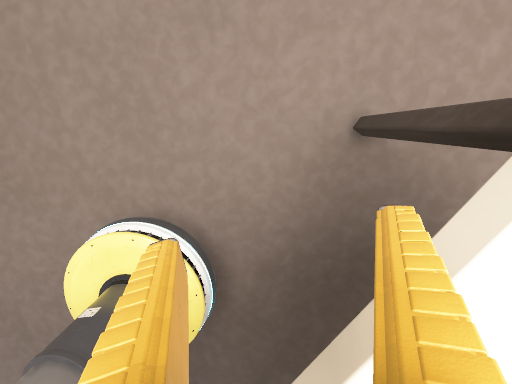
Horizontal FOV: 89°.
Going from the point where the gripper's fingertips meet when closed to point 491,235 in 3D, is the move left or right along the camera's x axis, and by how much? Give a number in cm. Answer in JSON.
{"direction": "right", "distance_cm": 14.6}

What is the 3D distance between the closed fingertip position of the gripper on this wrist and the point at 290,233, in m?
0.830

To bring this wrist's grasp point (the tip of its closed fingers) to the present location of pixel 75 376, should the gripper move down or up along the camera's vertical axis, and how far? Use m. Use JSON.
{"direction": "down", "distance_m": 0.327}

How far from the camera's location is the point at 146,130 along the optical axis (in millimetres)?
928

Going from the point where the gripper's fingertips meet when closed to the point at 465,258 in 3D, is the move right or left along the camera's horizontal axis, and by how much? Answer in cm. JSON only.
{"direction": "right", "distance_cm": 13.3}

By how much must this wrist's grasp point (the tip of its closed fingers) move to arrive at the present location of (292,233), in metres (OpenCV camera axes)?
(0.125, 0.124, 0.812)

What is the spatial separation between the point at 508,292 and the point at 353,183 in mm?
763

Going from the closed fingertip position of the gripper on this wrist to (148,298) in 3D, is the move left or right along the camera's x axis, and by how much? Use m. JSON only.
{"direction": "left", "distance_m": 0.055}

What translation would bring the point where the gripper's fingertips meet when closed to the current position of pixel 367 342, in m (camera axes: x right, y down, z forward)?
(0.079, 0.092, 0.048)

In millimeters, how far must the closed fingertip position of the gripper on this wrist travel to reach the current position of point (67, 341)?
628

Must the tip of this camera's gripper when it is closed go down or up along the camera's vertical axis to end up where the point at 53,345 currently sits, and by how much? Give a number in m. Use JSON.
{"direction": "down", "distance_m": 0.288}

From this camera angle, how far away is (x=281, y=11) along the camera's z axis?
80.3cm

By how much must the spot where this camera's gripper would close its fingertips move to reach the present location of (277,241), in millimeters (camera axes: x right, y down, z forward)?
(69, 157, 825)

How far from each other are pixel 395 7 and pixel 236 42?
0.488m

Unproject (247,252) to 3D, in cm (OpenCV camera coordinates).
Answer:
(-3.3, 23.6, 101.1)

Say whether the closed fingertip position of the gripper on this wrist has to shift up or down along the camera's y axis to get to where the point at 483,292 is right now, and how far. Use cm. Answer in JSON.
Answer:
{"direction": "down", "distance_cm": 3.7}

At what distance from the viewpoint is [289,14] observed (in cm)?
80.3

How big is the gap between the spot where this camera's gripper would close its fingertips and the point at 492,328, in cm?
16.8

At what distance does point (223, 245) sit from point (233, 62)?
0.655 m

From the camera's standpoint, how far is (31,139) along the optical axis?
0.972 meters
